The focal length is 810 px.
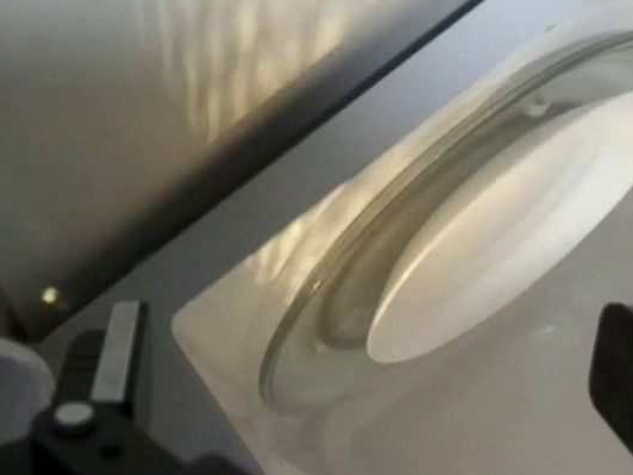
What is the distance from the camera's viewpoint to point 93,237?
0.315 m

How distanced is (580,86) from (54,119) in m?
0.227

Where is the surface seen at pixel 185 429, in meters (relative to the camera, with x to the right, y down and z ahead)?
(-0.048, 0.069, 0.292)

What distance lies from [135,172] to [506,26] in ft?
0.518

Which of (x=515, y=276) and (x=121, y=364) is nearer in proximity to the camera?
(x=121, y=364)

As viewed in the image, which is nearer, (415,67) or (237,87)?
(237,87)

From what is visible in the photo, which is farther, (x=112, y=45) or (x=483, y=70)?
(x=483, y=70)

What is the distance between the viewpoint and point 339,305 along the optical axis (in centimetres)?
38.2

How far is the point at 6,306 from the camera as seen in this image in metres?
0.173

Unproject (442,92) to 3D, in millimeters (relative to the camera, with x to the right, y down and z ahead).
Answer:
(48, -57, 330)

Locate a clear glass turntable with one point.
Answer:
[411,212]

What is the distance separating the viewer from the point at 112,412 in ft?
0.365

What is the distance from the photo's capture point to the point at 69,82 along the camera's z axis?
0.247 meters

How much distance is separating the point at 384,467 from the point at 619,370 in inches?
15.97

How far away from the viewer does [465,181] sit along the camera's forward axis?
0.364 meters

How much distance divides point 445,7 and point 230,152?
111mm

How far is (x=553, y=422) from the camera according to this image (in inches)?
21.58

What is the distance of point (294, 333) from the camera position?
37.5cm
